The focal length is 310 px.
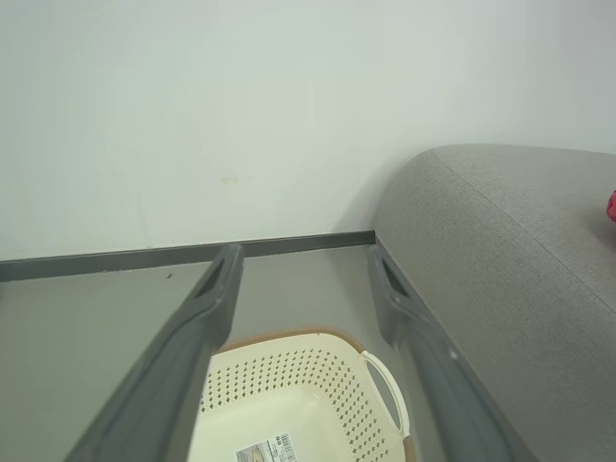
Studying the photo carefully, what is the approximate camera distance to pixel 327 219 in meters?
0.743

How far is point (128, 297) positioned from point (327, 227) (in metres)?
0.454

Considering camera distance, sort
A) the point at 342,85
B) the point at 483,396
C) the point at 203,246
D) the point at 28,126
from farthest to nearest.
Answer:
the point at 203,246
the point at 342,85
the point at 28,126
the point at 483,396

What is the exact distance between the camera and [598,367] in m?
0.346

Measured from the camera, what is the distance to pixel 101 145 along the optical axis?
1.548 feet

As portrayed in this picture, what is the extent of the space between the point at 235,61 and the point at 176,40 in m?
0.083

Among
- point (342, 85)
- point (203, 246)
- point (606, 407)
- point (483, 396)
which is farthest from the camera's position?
point (203, 246)

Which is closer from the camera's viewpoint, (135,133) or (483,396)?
(483,396)

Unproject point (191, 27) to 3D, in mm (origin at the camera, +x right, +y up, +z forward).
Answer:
(-155, 272, 418)

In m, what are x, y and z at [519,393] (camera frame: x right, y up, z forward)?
(0.298, -0.228, 0.423)

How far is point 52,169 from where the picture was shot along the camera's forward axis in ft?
1.536

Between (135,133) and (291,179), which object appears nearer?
(135,133)

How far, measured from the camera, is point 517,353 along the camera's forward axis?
1.396 ft

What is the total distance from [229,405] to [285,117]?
1.580ft

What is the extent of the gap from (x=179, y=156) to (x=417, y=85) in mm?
444

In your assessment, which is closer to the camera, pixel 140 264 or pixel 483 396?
pixel 483 396

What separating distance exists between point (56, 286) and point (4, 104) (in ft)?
1.102

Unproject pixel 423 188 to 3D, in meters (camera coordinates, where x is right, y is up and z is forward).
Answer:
(0.214, 0.077, 0.583)

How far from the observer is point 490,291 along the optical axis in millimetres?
463

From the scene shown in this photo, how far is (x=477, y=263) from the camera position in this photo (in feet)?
1.587

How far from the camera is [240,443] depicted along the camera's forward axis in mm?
443

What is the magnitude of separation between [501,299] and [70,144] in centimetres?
67.7

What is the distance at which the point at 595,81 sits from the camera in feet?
2.332
